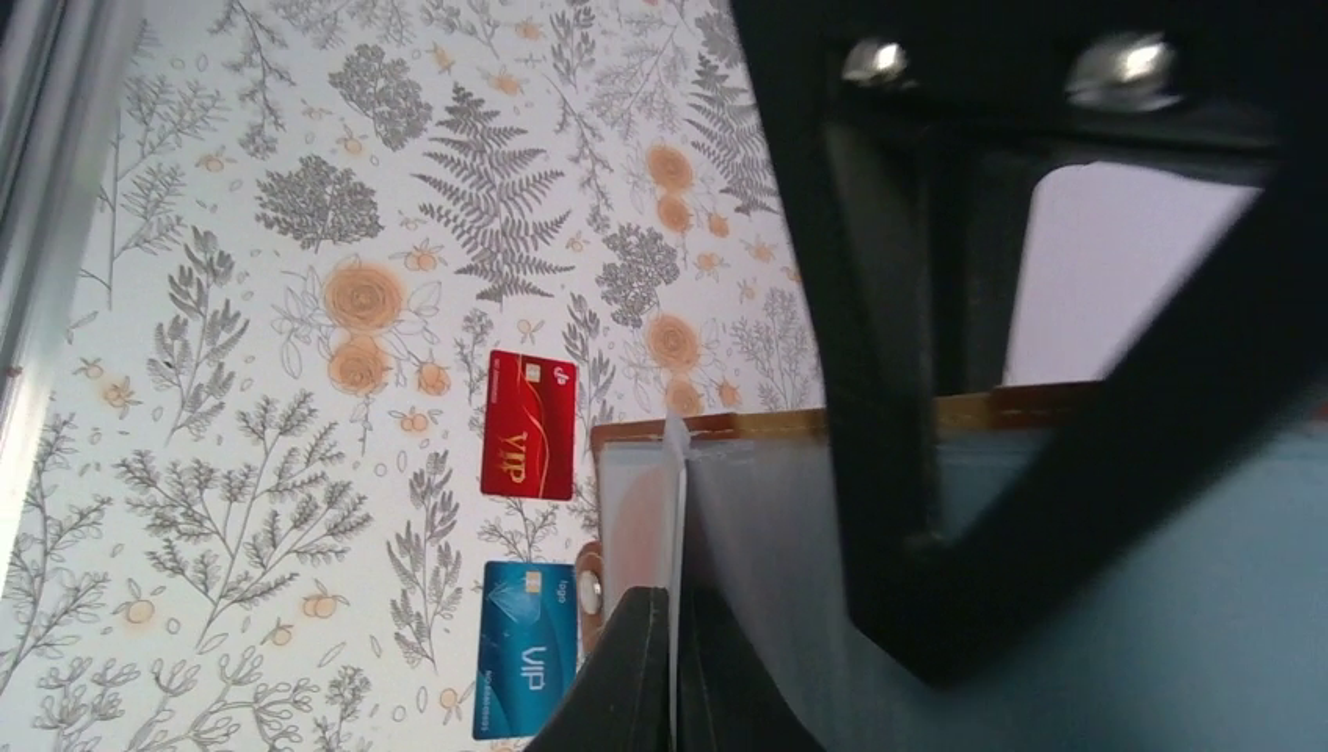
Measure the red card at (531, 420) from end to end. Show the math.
Real span ≈ 8.4 cm
Edge pixels: (525, 497), (536, 358)
Span in pixels = √((536 - 525)² + (497 - 358)²) = 139 px
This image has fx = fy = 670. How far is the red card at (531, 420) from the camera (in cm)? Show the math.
Distance from the camera = focal length × real span / span in pixels = 670 × 8.4 / 139 = 40.5 cm
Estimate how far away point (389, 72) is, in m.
0.419
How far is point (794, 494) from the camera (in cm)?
9.5
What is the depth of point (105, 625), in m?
0.272
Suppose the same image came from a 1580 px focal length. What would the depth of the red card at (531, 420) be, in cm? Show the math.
Distance from the camera = focal length × real span / span in pixels = 1580 × 8.4 / 139 = 95.5 cm
